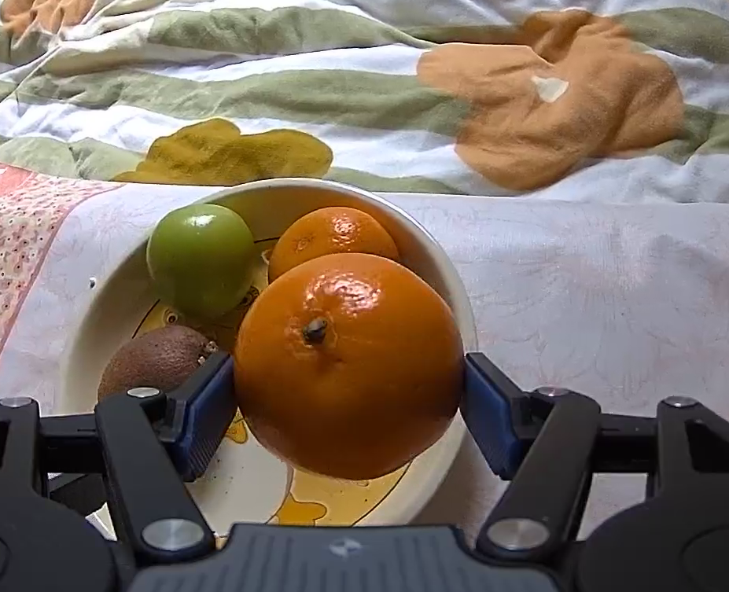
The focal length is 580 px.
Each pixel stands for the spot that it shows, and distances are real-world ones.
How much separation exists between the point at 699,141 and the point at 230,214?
46.3 centimetres

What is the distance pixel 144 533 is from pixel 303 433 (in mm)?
65

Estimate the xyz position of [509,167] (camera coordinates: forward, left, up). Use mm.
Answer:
(524, -136, 118)

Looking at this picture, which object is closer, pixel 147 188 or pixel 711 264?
pixel 711 264

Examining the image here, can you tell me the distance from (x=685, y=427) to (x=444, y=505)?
0.543 ft

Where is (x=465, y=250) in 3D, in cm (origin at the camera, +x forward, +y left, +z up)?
(29.2, -5.1, 2.2)

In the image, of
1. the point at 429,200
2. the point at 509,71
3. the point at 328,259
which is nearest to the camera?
the point at 328,259

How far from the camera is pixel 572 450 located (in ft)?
0.263

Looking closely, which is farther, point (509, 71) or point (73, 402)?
point (509, 71)

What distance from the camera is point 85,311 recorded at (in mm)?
280

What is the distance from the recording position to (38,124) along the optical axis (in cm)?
79.3

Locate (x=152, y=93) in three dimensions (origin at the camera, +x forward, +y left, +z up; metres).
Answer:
(0.738, 0.294, 0.276)

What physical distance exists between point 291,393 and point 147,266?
182mm

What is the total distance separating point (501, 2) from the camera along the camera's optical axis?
24.30 inches

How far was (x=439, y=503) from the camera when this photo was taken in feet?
0.765

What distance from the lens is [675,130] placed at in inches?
19.64

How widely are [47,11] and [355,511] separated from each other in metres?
1.062

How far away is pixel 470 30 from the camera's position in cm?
62.7

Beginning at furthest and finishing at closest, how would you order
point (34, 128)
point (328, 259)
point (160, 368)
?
1. point (34, 128)
2. point (160, 368)
3. point (328, 259)

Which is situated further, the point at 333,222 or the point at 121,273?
the point at 121,273

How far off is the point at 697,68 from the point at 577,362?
0.449m

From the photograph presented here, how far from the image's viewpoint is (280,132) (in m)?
0.613

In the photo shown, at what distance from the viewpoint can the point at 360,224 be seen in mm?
250
